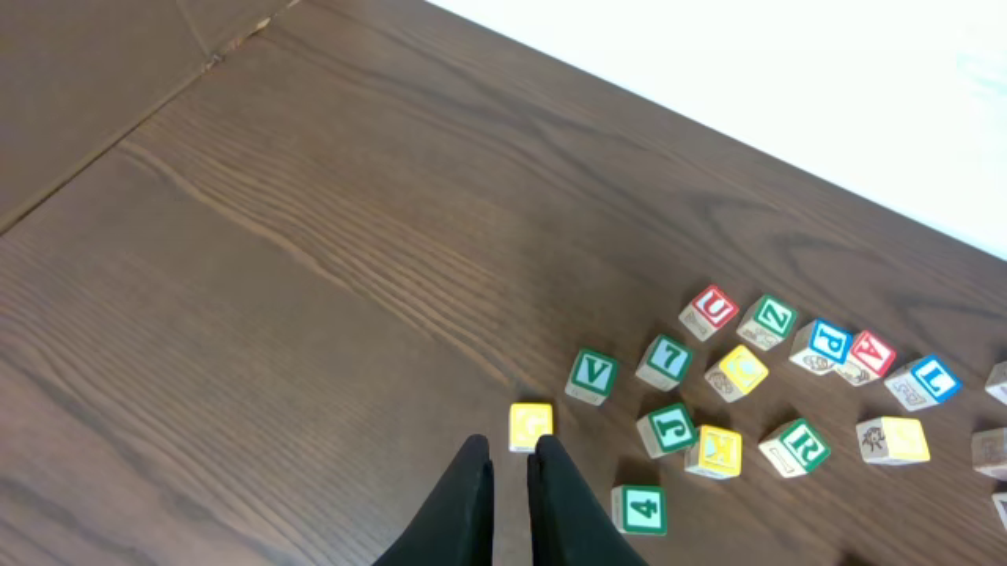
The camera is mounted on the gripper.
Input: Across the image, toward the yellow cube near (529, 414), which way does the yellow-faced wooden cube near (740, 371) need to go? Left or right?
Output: left
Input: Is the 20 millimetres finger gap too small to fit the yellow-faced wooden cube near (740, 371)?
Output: yes
